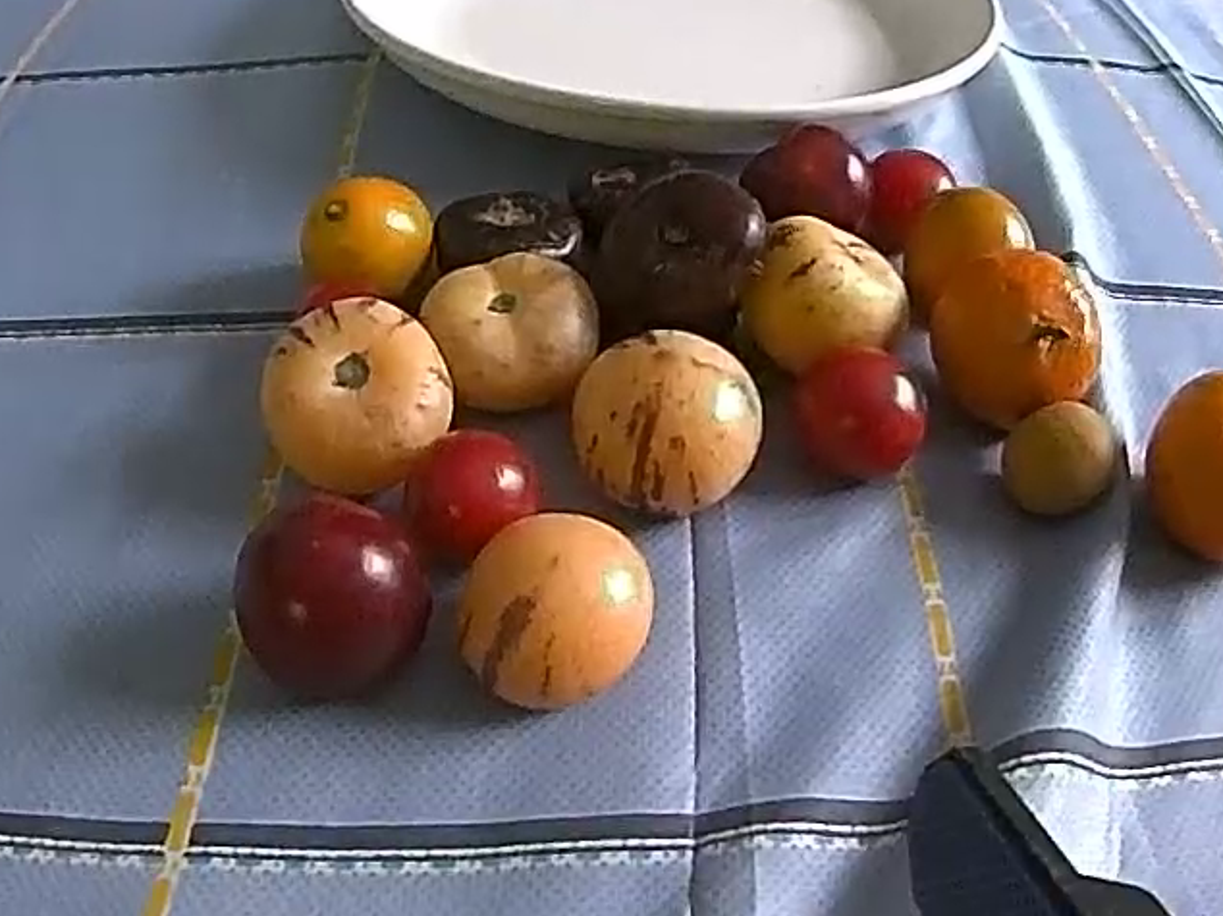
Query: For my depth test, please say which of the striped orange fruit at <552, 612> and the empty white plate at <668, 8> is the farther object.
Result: the empty white plate
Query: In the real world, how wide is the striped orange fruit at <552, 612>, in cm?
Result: about 3.9 centimeters
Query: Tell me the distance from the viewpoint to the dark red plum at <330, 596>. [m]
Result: about 0.233 meters
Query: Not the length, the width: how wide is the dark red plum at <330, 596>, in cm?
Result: about 4.0 centimeters
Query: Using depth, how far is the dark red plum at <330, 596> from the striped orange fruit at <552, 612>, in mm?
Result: about 44 millimeters
